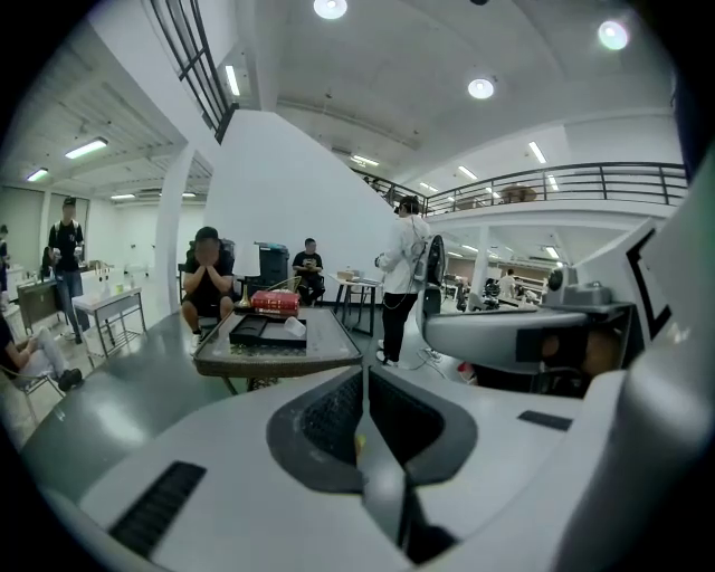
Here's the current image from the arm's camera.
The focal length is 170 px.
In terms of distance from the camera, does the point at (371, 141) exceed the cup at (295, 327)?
Yes

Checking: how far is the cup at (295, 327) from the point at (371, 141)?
Around 6.36 m

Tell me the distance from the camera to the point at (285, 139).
Around 2.41 m

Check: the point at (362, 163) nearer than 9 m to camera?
Yes

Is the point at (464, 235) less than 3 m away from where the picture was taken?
No

